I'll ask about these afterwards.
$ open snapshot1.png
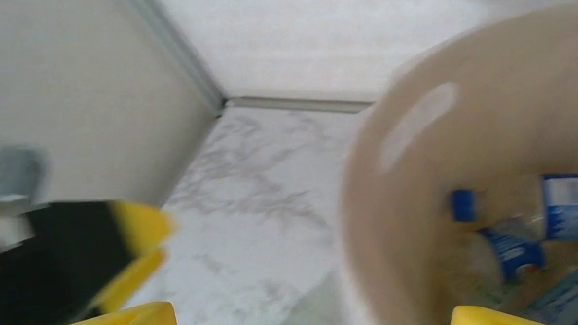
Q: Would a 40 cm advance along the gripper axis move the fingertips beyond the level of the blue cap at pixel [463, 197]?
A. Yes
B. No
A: A. Yes
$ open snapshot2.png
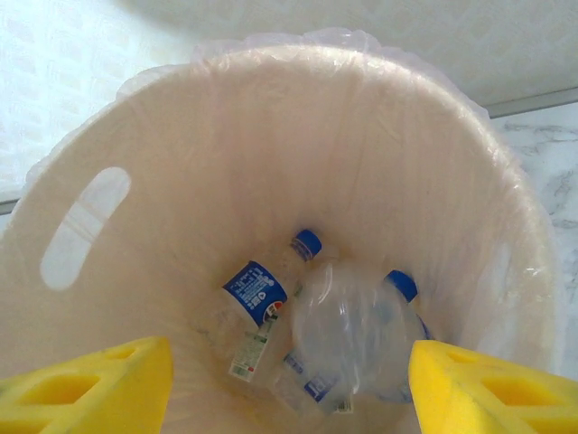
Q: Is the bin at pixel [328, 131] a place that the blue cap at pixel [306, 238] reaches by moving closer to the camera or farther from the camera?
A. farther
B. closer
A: B. closer
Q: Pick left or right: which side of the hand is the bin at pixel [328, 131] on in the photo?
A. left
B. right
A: B. right
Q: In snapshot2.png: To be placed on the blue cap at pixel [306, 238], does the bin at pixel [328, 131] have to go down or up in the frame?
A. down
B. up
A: A. down
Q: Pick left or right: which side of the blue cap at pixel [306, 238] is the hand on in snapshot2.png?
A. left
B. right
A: A. left
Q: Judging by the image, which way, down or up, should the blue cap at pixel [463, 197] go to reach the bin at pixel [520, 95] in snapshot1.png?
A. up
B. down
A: A. up
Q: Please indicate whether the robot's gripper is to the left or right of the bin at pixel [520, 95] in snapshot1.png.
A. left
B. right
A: A. left
